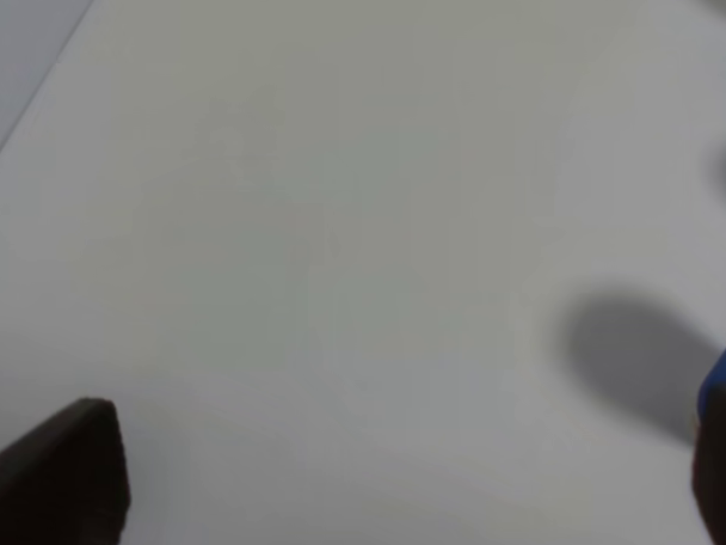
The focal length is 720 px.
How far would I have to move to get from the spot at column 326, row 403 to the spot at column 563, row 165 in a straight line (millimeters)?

My estimate is 231 millimeters.

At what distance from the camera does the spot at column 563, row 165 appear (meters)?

0.476 meters.

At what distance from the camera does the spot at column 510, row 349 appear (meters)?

Its depth is about 0.389 meters.

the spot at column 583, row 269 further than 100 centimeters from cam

No.

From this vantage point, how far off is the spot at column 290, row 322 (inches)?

Depth: 15.4 inches.

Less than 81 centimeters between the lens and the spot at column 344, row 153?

Yes.

